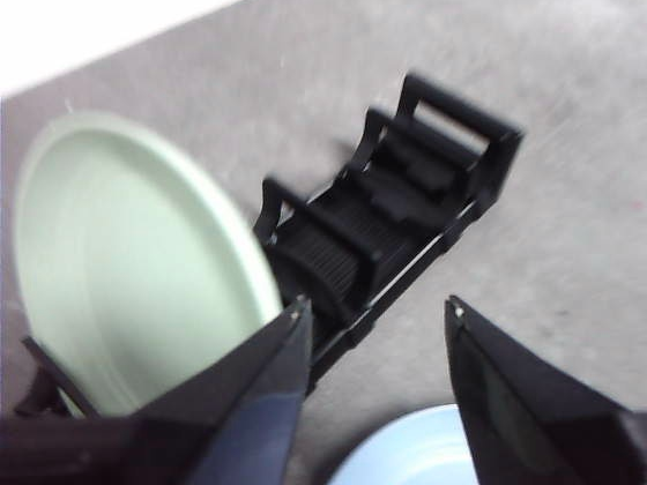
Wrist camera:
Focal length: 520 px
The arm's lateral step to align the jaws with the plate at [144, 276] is 12.3 centimetres to the left.
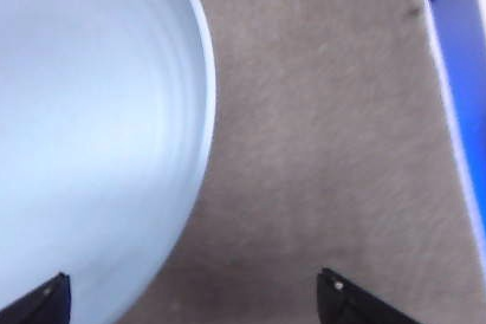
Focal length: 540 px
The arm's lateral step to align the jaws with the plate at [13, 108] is 7.8 centimetres to the left.
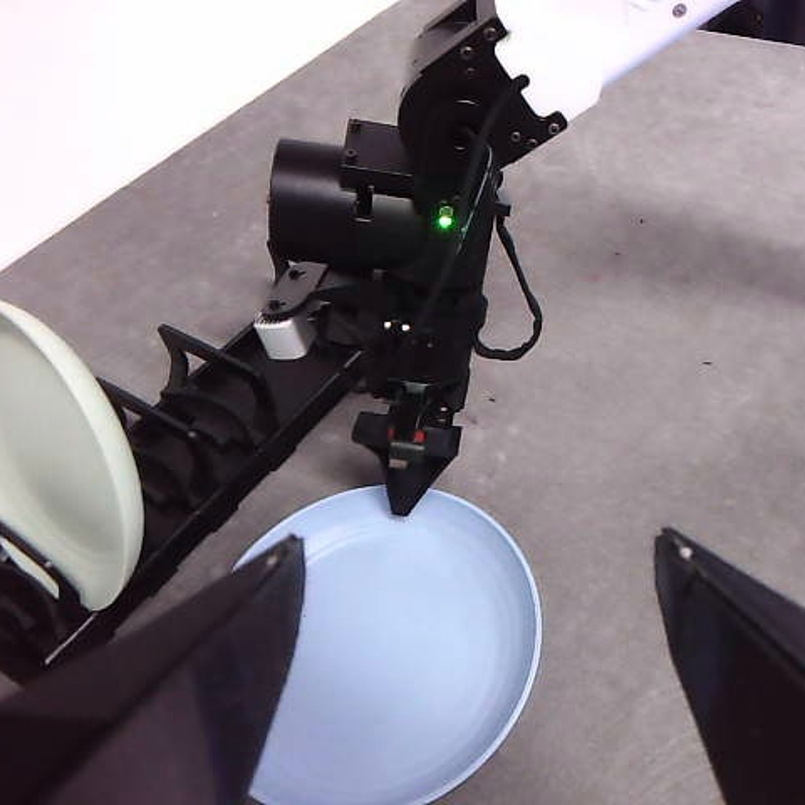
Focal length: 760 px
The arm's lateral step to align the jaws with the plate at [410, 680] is 4.0 centimetres to the left.
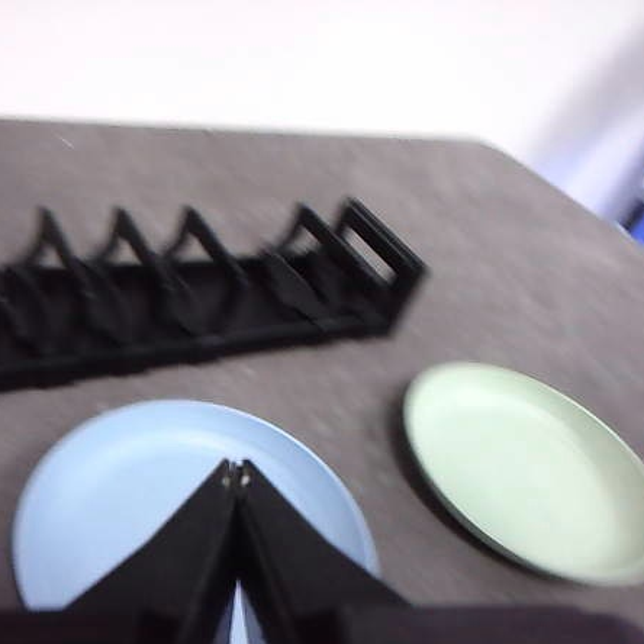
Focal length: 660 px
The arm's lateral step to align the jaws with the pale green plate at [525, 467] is 22.4 centimetres to the right.
